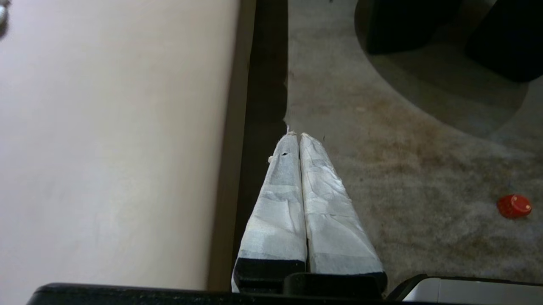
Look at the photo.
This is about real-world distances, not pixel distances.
1. I want to know how far the spot at pixel (501,74) is from the spot at pixel (153,188). Reply in plain English.
Approximately 122.6 centimeters.
2. Which is nearer to the camera, would you say: the spot at pixel (433,194) or the spot at pixel (132,95)? Reply in plain English.
the spot at pixel (132,95)
3. How far does the camera sit from the spot at pixel (222,108)? Reply in plain English.
Maybe 37.8 centimeters.
4. Looking at this photo, what's the depth of the spot at pixel (287,95)? Reply in plain English.
94.7 centimeters, roughly.
5. Give me the range from the camera to the spot at pixel (36,35). Reply in plain English.
Its depth is about 43.2 centimeters.
6. How far back from the lens is the spot at pixel (153,188)? Reply in plain English.
The spot at pixel (153,188) sits about 30.6 centimeters away.
7. How far would I have to move to get from the spot at pixel (222,108) to the spot at pixel (433,194) in a straight line? Reply in plain English.
67.4 centimeters
